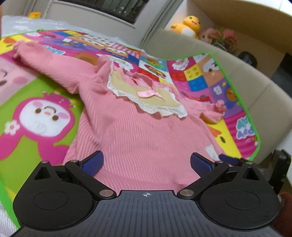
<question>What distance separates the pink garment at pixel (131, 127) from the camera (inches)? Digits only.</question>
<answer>7.5</answer>
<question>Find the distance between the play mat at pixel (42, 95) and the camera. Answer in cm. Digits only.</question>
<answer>15.4</answer>
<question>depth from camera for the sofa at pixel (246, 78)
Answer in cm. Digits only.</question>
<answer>47.7</answer>
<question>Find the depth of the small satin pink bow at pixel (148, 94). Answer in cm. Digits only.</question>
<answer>30.9</answer>
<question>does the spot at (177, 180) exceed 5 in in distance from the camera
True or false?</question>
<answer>True.</answer>
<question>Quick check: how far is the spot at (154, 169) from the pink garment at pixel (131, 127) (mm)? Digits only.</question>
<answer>66</answer>
